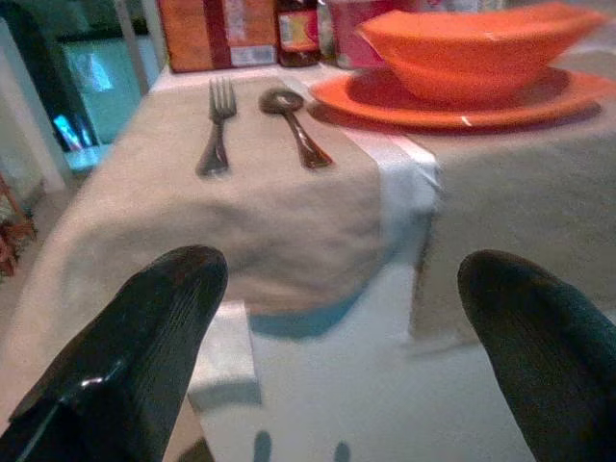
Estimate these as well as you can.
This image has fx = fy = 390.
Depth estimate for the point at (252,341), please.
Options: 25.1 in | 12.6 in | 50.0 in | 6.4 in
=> 12.6 in
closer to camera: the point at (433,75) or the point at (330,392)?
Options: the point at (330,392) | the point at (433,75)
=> the point at (433,75)
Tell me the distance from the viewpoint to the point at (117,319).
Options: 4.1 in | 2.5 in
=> 2.5 in
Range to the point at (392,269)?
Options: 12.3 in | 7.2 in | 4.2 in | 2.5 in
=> 12.3 in
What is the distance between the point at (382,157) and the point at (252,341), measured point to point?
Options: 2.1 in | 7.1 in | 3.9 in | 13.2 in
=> 7.1 in
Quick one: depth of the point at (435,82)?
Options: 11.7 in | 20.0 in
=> 11.7 in
